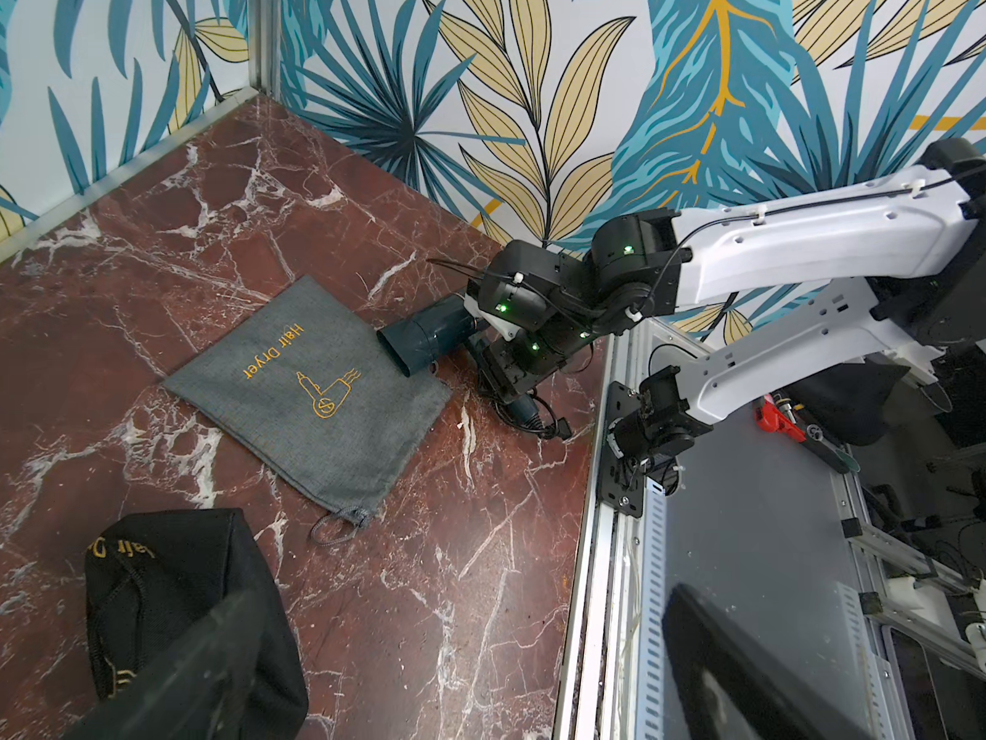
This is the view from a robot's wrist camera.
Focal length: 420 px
The black pouch at [177, 588] is located 29.5 cm from the end effector's fingertips.
The distance separating the grey pouch at [313, 396] from the fingertips is 42.7 cm.
